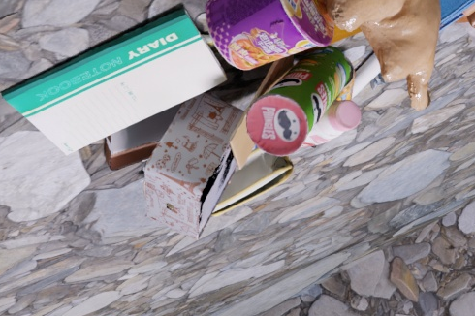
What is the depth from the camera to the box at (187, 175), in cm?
113.1
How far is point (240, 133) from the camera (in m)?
1.109
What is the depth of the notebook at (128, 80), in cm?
97.2
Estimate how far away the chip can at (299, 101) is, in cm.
107.1
